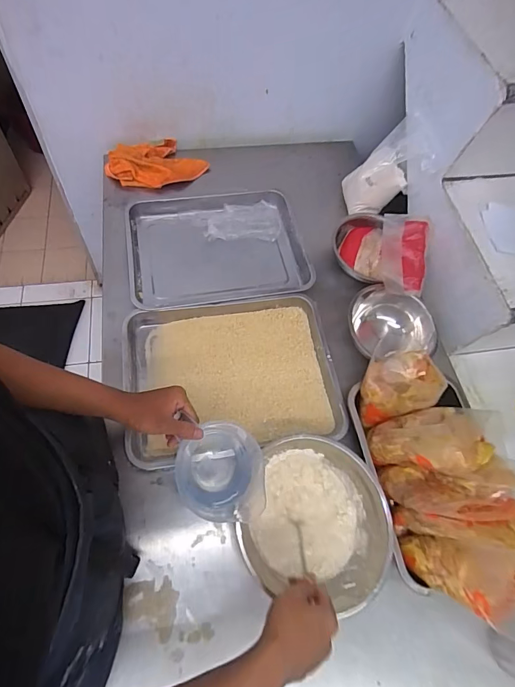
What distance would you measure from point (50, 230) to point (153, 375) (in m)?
1.46

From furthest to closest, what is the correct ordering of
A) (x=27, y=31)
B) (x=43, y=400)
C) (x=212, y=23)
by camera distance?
1. (x=27, y=31)
2. (x=212, y=23)
3. (x=43, y=400)

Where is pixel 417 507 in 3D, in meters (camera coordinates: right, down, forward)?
(0.226, 0.228, 0.646)

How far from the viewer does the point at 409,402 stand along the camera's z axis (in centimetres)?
70.3

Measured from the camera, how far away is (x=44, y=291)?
1.63 meters

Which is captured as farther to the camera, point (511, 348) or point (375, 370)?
point (511, 348)

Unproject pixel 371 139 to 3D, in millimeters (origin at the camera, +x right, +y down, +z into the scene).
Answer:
(315, -577, 1047)

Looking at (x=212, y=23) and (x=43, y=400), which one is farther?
(x=212, y=23)

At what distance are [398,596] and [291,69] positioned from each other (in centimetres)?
102.4

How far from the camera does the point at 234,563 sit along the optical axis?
26.51 inches

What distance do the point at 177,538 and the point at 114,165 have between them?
816 mm

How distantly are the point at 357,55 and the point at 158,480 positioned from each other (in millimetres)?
975

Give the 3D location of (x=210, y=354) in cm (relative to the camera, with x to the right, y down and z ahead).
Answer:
(-9.6, 1.4, 77.0)

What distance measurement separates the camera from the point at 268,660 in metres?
0.47

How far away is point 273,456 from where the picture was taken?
2.307ft

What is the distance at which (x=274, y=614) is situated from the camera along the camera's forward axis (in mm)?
509

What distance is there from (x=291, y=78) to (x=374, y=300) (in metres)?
0.54

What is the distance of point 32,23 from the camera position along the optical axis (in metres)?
0.69

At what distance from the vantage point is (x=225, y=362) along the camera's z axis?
0.77m

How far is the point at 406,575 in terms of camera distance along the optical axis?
0.66m

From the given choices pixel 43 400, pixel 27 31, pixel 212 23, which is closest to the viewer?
pixel 43 400

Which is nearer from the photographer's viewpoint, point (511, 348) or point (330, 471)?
point (330, 471)

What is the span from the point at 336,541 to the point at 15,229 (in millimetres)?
1954
